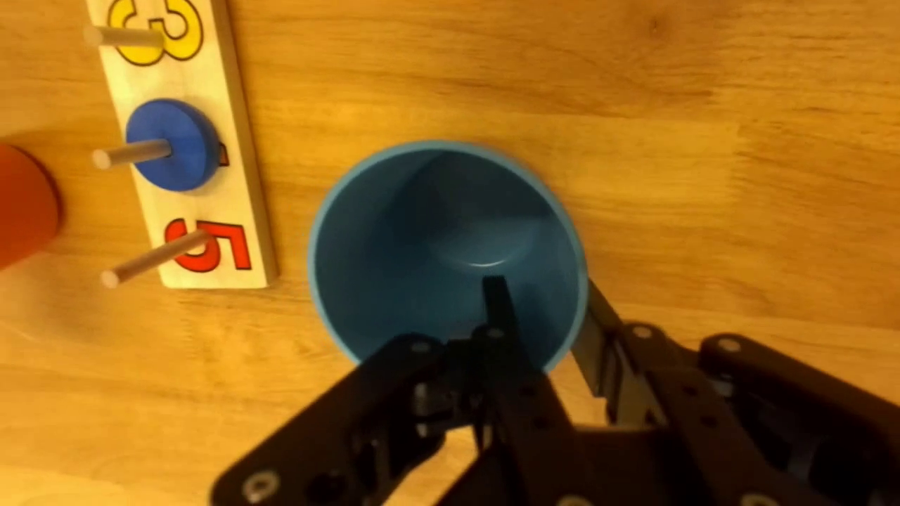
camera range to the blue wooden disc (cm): 20.8
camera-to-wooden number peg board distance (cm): 21.0
